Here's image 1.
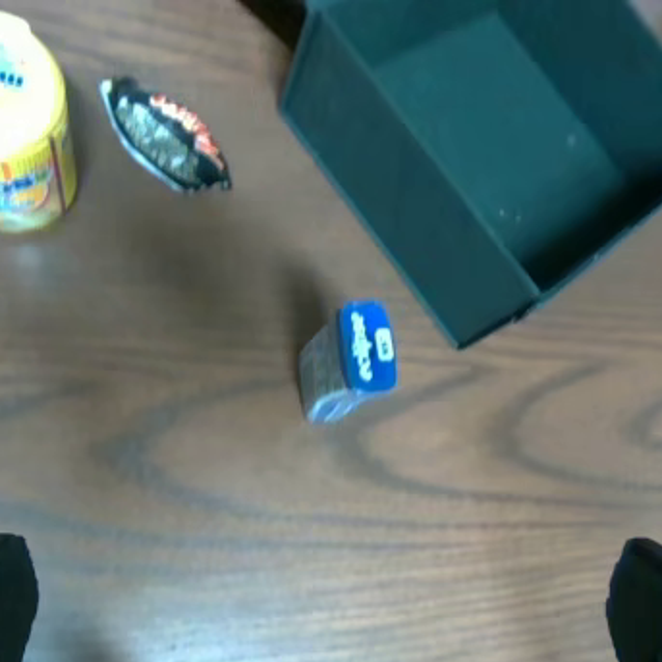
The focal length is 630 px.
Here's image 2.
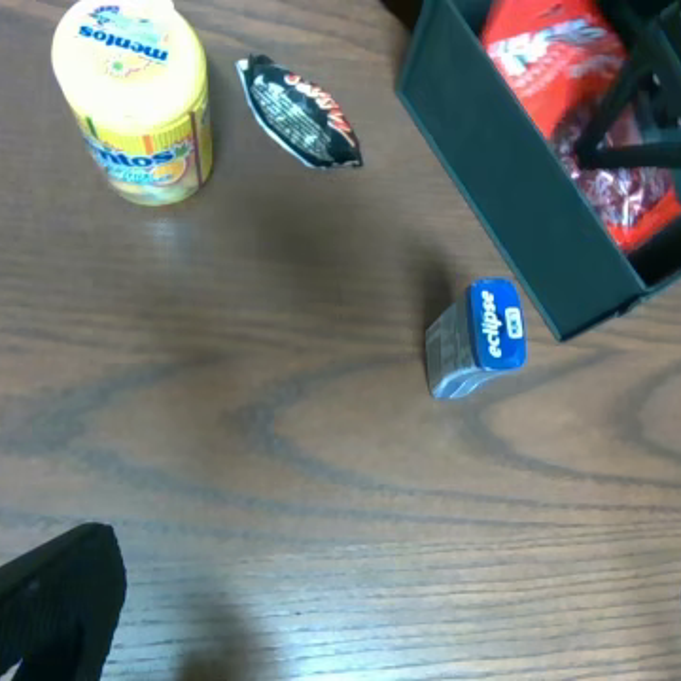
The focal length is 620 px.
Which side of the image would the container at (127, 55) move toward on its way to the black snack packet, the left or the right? Right.
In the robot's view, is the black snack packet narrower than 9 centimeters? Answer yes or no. Yes.
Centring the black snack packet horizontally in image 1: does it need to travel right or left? Right.
